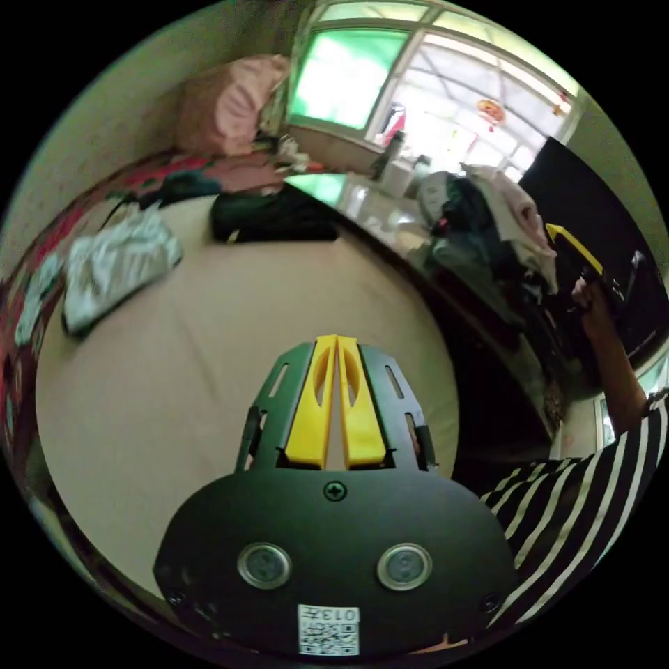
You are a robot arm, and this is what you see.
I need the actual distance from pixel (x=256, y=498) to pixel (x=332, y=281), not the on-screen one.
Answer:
510 mm
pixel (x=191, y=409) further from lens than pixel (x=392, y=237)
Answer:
no
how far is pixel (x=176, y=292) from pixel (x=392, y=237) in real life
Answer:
673 mm
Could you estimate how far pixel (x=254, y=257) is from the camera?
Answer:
476 mm
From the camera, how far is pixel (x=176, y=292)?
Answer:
368 mm
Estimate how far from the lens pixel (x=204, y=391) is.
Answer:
304 mm
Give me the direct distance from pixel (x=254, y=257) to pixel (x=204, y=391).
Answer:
364 mm
